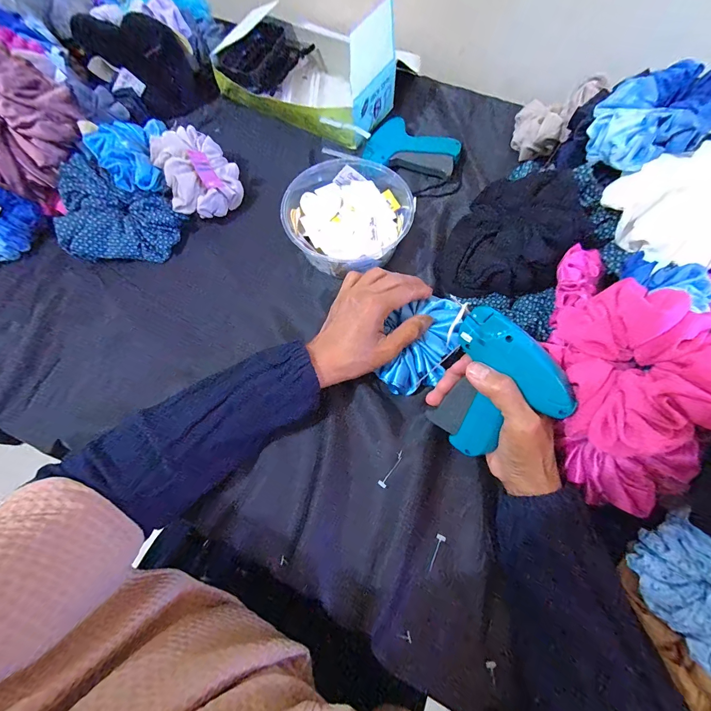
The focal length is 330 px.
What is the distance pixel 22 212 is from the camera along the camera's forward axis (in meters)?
0.407

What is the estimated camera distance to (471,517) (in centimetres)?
30.5

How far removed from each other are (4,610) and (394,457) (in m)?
0.270

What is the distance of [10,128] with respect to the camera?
1.197ft

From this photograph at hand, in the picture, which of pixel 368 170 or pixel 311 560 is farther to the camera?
pixel 368 170

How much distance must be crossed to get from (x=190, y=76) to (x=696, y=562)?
782 millimetres

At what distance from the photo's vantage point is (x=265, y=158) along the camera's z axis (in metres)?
0.480

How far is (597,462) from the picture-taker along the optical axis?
0.872ft

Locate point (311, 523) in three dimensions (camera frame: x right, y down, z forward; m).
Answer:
(-0.040, 0.153, 0.303)

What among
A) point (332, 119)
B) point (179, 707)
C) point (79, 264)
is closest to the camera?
point (179, 707)

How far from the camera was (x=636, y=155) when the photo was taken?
31.3 cm

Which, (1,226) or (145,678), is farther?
(1,226)

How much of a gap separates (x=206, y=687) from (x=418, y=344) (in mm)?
296

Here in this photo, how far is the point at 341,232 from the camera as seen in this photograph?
1.235 feet

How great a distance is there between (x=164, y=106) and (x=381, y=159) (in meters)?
0.336

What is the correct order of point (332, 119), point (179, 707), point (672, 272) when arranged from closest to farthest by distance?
1. point (179, 707)
2. point (672, 272)
3. point (332, 119)

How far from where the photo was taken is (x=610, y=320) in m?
0.239

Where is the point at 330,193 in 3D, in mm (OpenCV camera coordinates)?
(-30, -193, 397)

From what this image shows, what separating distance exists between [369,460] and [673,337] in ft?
0.817

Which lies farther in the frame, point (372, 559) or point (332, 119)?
point (332, 119)

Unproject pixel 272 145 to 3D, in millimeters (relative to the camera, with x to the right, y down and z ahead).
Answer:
(-123, -310, 492)

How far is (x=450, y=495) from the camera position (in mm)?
310

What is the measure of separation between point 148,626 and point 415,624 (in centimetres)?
20.6
